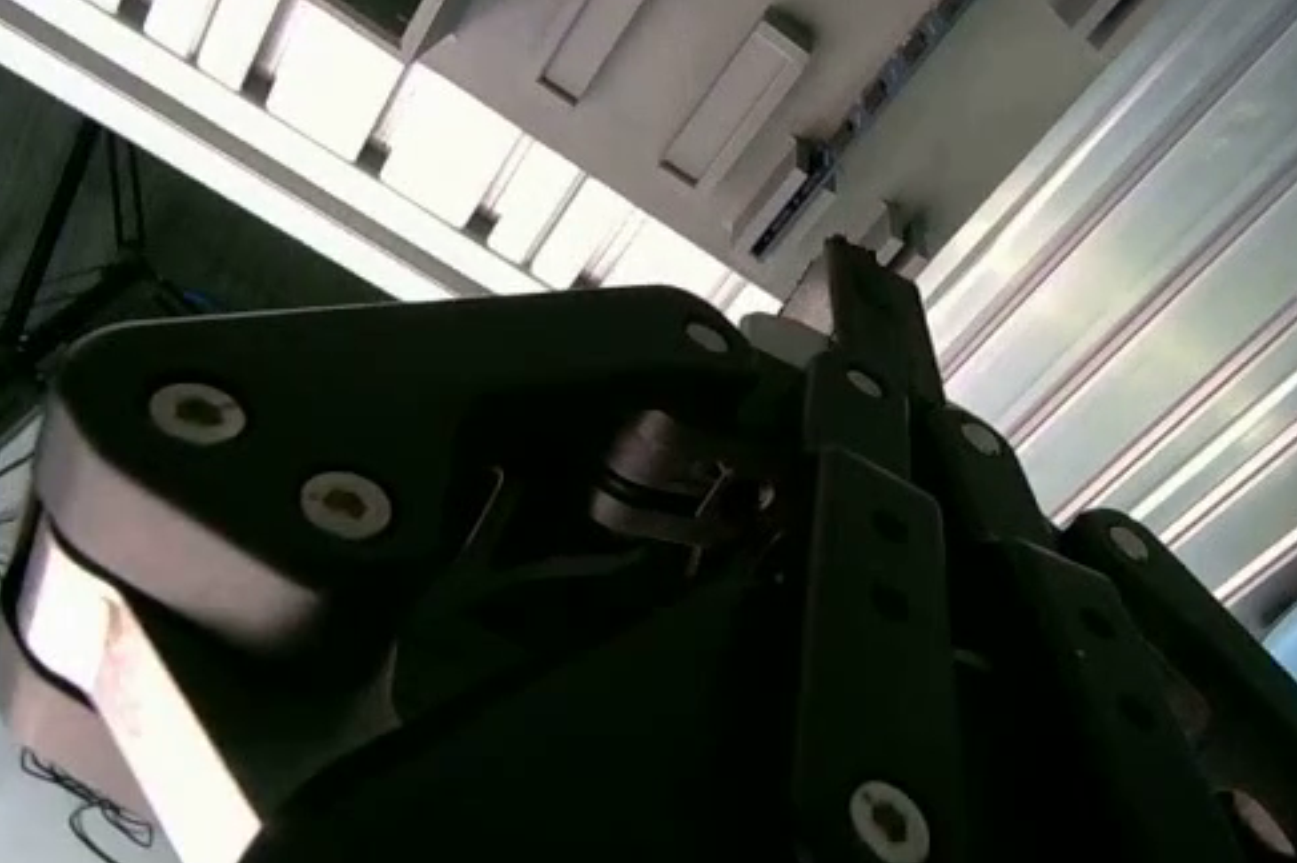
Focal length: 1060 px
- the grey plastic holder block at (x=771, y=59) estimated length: 2.2 inches
